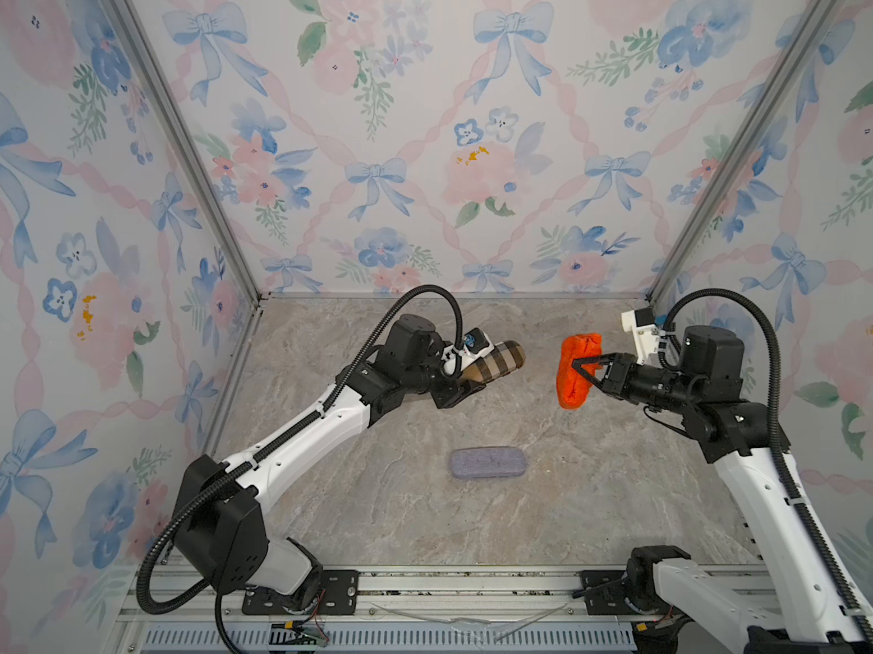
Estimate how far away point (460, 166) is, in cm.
97.3
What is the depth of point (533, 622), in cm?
73.5
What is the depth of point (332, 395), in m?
0.525
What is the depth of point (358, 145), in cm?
93.2
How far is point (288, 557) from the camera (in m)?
0.589
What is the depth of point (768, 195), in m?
0.859
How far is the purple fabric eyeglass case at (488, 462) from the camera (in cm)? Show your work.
Edges: (449, 462), (526, 462)
Actual size ≈ 16.4 cm
Size in the image = 526 − 449 = 77 px
Focal length ≈ 420 px
Distance = focal length × actual size ÷ size in the image = 420 × 16.4 ÷ 77 = 89.5 cm
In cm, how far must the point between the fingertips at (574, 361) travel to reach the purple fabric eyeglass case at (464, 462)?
33.4
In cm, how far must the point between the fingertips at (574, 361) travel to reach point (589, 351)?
3.3
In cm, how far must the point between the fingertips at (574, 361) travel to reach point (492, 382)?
14.7
